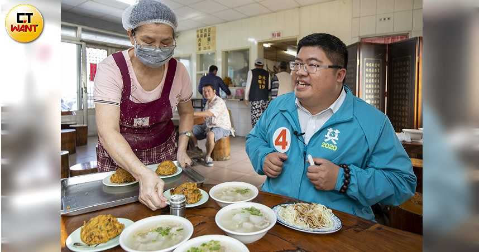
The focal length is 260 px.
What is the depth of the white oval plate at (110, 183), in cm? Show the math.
Edges: (101, 181), (137, 181)
True span ≈ 20.9 cm
Span in the image = 137 - 101 = 36 px
Depth = focal length · true span / span in the image = 260 · 20.9 / 36 = 150.9 cm
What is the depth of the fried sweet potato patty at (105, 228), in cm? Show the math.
Edges: (80, 239), (118, 220)
True span ≈ 14.8 cm
Span in the image = √((118 - 80)² + (239 - 220)²) = 42 px
Depth = focal length · true span / span in the image = 260 · 14.8 / 42 = 91.6 cm
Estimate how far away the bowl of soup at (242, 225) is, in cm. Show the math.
Edges: (215, 221), (276, 221)
True span ≈ 24.1 cm
Span in the image = 276 - 215 = 61 px
Depth = focal length · true span / span in the image = 260 · 24.1 / 61 = 102.7 cm
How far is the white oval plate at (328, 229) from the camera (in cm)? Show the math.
Edges: (275, 214), (342, 223)
True span ≈ 25.7 cm
Span in the image = √((342 - 275)² + (223 - 214)²) = 68 px
Depth = focal length · true span / span in the image = 260 · 25.7 / 68 = 98.3 cm
